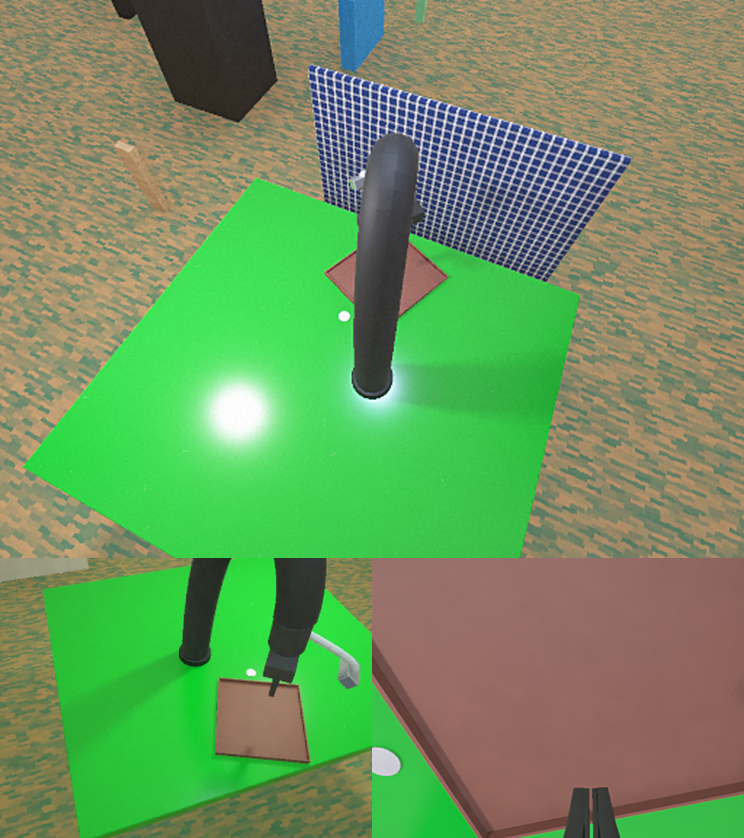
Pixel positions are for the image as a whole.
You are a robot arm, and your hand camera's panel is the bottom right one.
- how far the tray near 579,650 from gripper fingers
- The fingertips are 9.7 centimeters from the tray near 579,650.
